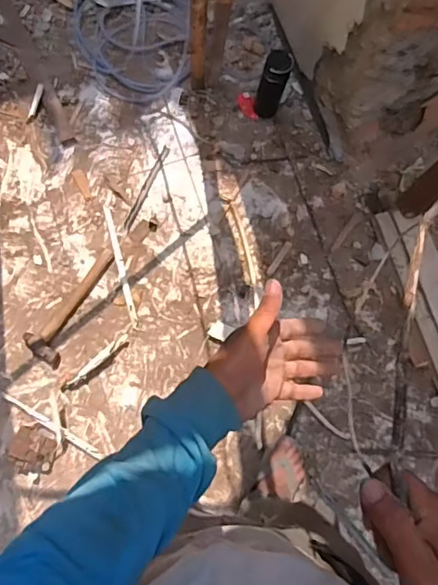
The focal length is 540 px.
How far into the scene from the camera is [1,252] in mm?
1399

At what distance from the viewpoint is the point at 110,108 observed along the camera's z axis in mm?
1483

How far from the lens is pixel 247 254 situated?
142.8cm

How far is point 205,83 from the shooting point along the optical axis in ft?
4.81

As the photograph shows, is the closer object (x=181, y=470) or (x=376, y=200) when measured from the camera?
(x=181, y=470)

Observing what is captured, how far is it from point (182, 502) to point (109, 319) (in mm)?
978

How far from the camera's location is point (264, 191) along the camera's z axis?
4.767 feet

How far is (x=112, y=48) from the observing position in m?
1.51

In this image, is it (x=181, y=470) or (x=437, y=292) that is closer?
(x=181, y=470)

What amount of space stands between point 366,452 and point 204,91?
1054 mm

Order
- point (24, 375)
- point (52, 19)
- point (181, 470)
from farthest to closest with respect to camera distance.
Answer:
point (52, 19)
point (24, 375)
point (181, 470)

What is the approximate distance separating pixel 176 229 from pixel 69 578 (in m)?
1.11

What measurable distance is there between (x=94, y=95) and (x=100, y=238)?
16.67 inches

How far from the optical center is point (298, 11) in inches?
53.03

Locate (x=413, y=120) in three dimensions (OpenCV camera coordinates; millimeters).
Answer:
(505, -452, 1387)

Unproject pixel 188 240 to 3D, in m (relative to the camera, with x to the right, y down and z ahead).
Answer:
(-0.083, -0.143, 1.428)

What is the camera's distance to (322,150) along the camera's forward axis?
146.5cm

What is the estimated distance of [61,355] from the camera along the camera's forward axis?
1366 mm

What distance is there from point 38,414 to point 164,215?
603 mm

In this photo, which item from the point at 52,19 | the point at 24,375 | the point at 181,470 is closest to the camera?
the point at 181,470

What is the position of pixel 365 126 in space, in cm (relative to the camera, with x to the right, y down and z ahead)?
(38.4, -44.0, 140.0)

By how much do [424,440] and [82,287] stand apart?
95.5cm

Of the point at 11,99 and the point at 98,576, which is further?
the point at 11,99
